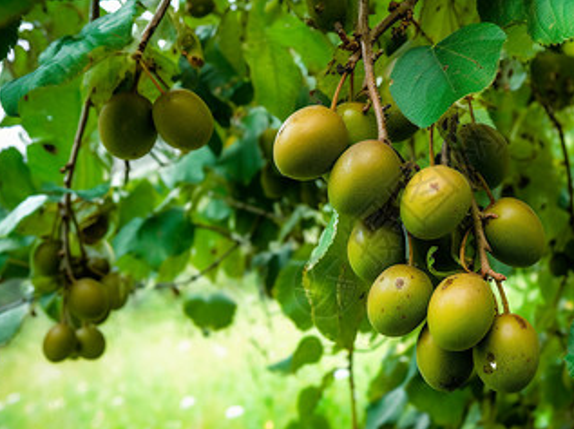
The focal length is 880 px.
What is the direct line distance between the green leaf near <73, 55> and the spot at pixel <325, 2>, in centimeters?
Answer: 21.0cm
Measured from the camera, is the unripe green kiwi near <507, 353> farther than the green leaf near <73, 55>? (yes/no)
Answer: No
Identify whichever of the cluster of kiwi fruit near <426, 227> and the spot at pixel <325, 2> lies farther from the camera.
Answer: The spot at pixel <325, 2>
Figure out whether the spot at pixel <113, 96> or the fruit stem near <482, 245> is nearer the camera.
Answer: The fruit stem near <482, 245>
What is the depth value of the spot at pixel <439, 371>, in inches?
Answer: 22.9in
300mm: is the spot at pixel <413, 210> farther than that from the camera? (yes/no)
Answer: Yes
